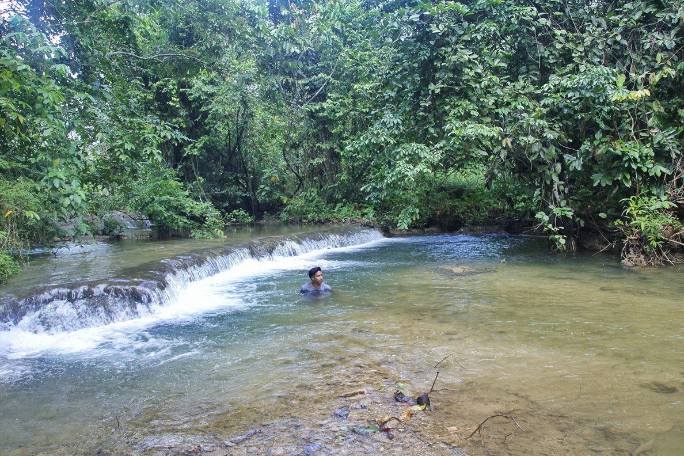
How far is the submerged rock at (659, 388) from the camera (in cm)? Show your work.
Opposite edges: (642, 383), (676, 392)
Physical span ≈ 29.3 cm
Span in pixels = sqrt((676 - 642)^2 + (392 - 383)^2) = 35 px
Focal length ≈ 470 px
Distance = focal length * physical span / span in pixels = 470 * 29.3 / 35 = 393.5 cm
